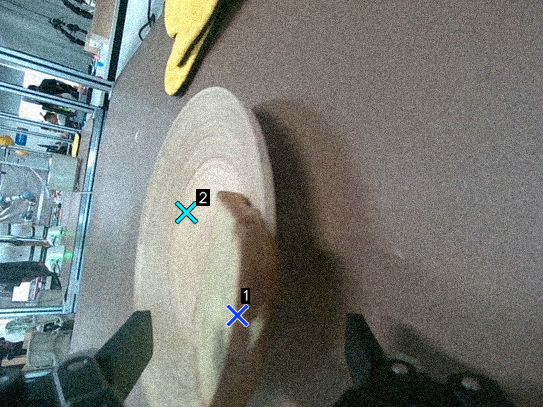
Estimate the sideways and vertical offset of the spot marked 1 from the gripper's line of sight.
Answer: 0.2 inches to the left, 0.5 inches up
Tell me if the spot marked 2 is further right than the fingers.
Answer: no
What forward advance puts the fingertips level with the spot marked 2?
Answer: 8.1 inches
